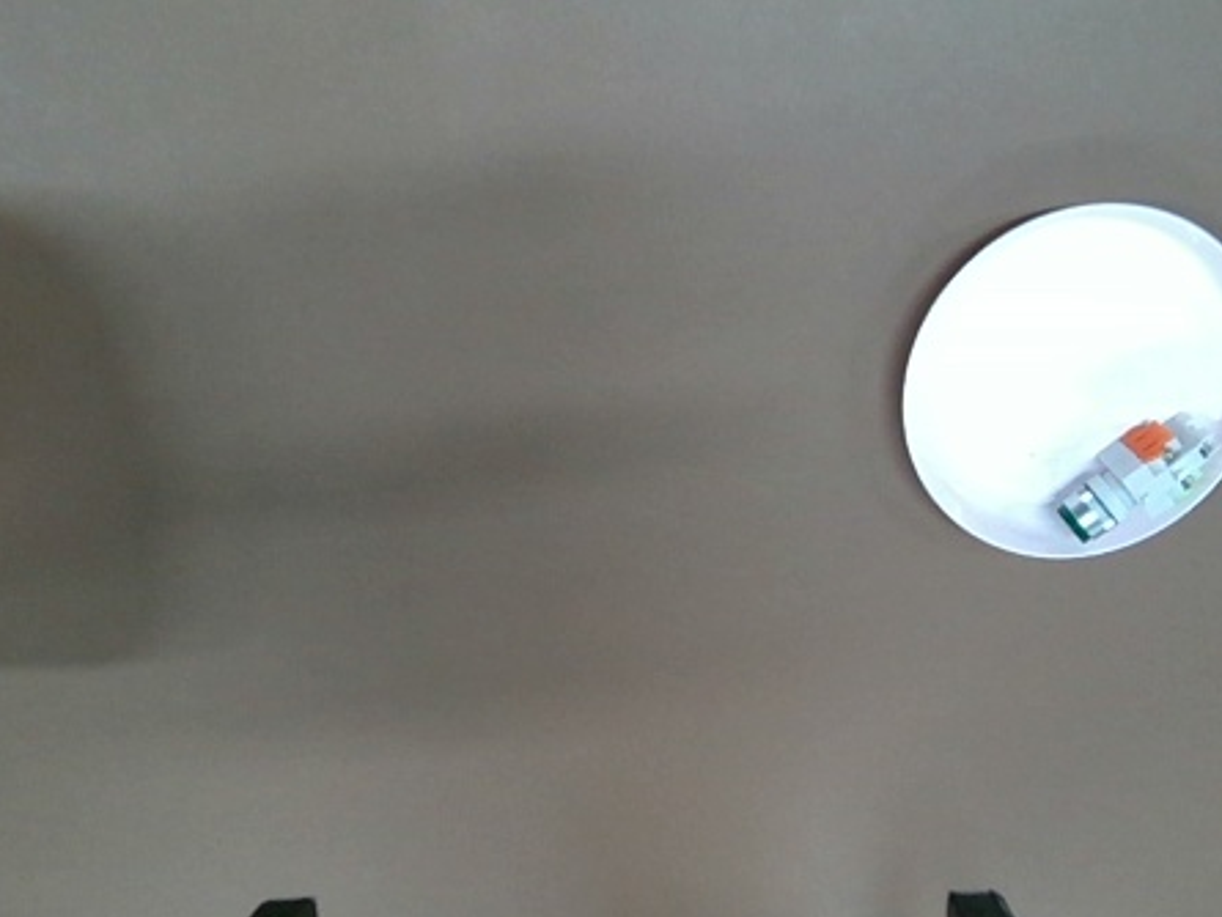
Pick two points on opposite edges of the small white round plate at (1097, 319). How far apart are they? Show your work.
True size: about 18.1 cm
Edges: (1086, 207), (1086, 555)
Size in the image = 555 - 207 = 348 px
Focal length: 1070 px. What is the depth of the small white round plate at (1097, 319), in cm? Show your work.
Distance from the camera = focal length * true size / size in the image = 1070 * 18.1 / 348 = 55.7 cm
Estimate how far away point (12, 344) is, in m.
0.527
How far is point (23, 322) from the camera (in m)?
0.523
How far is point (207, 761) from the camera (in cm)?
63.1
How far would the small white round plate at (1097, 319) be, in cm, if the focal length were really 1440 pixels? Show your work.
Distance from the camera = focal length * true size / size in the image = 1440 * 18.1 / 348 = 74.9 cm
